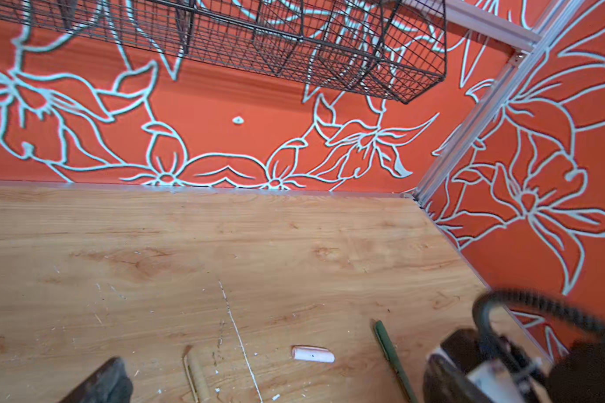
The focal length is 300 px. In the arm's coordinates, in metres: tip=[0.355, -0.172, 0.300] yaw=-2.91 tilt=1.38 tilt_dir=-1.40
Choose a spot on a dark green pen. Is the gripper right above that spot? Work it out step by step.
Dark green pen: at (399, 372)
Going straight down, the gripper lands: below the picture
Error right in the picture ≈ 0.275 m
Error up in the picture ≈ 0.146 m
Picture right, in the arm's axes = (cos(yaw), sin(yaw)) = (cos(-2.91), sin(-2.91)) = (-0.973, -0.230)
Picture up, in the arm's axes = (-sin(yaw), cos(yaw)) = (0.230, -0.973)
Move = error right * picture right + error up * picture up = 0.275 * (-0.973, -0.230) + 0.146 * (0.230, -0.973) = (-0.234, -0.205) m
Target = tip + move = (0.355, -0.172) + (-0.234, -0.205) = (0.121, -0.377) m
Distance to move = sqrt((-0.234)^2 + (-0.205)^2) = 0.311 m
Lined up (within 0.02 m)? 0.311 >= 0.02, so no
